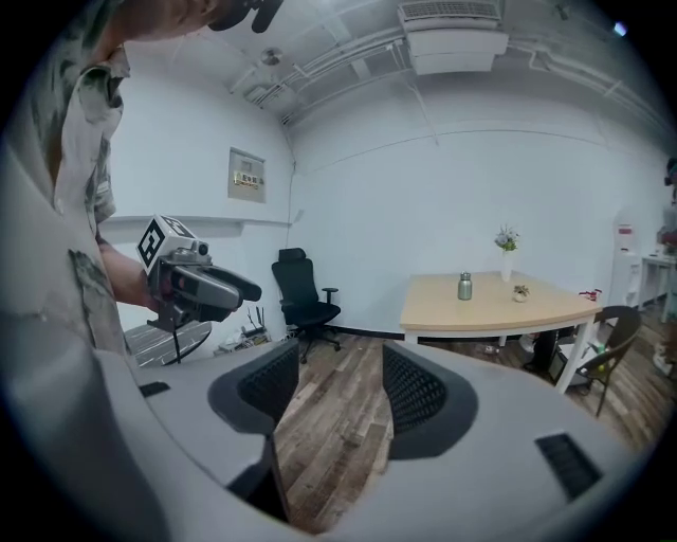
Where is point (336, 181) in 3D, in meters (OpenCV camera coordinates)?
(-0.041, -1.037, 1.865)

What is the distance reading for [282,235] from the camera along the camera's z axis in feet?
6.679

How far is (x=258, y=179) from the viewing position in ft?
5.470

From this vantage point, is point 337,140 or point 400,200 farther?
point 337,140

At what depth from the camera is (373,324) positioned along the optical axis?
6.099 ft

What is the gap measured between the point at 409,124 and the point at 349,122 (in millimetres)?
776

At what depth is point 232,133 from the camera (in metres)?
1.274

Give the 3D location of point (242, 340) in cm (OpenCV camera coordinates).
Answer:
(-91.4, 70.7, 129.5)

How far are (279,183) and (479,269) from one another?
8.310ft

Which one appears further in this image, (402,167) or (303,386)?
(402,167)

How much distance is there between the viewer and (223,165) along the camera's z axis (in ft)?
4.154

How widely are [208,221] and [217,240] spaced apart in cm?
20.4

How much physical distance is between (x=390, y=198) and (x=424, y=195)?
0.353 meters

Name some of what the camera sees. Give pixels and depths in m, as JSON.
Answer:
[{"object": "small metal travel cup", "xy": [463, 286], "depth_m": 0.740}, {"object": "black office chair", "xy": [302, 290], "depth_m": 1.963}]

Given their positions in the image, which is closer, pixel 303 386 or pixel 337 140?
pixel 303 386

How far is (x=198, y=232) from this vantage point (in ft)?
3.887

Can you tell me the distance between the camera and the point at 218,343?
1.256 m

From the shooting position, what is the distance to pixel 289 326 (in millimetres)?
2013
